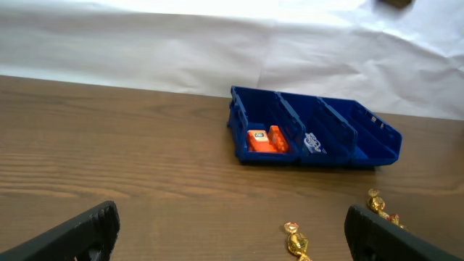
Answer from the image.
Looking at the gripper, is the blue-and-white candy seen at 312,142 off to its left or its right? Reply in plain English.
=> For alignment with the blue-and-white candy seen at 312,142, the direction of travel is right.
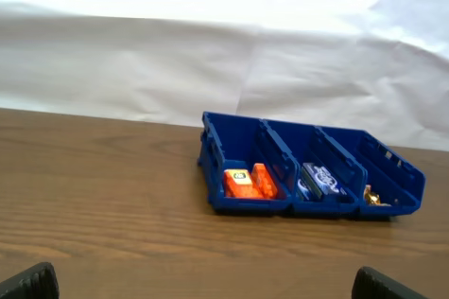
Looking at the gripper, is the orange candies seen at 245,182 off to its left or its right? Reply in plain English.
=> For alignment with the orange candies seen at 245,182, the direction of travel is right.
